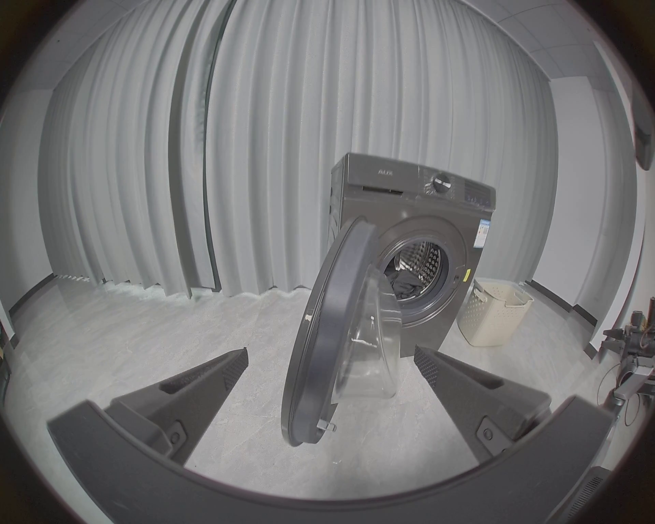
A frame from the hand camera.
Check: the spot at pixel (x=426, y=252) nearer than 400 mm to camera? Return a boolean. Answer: false
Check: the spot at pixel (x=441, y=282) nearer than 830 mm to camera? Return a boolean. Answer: true
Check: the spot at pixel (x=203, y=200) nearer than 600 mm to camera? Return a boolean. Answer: false
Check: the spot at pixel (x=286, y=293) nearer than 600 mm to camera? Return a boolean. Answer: false
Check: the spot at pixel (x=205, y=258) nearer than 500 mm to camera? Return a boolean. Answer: false
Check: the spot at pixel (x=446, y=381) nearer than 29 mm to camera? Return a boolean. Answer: false
